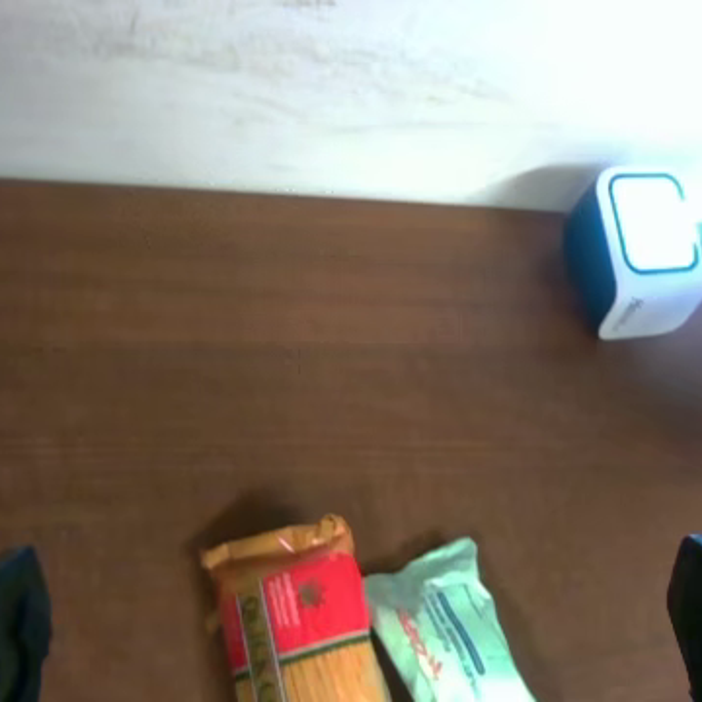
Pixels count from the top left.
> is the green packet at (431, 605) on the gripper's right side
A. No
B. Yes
B
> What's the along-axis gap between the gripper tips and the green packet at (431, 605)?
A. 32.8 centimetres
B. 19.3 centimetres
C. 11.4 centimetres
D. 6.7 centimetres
B
